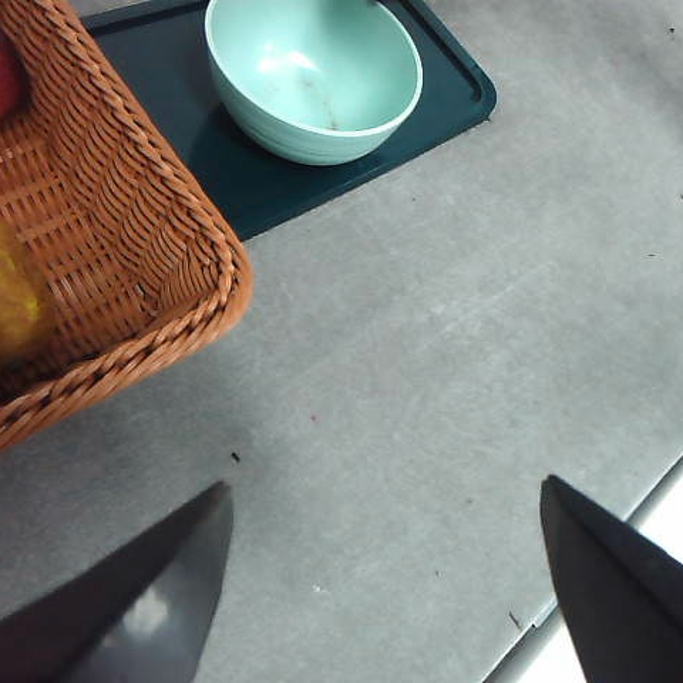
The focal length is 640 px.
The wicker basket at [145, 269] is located 9.1 inches from the end effector's fingertips.
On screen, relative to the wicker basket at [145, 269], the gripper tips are lower.
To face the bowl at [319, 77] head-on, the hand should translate 1.8 inches to the left and 3.3 inches up.
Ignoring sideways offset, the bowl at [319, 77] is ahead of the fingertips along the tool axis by 13.5 inches.
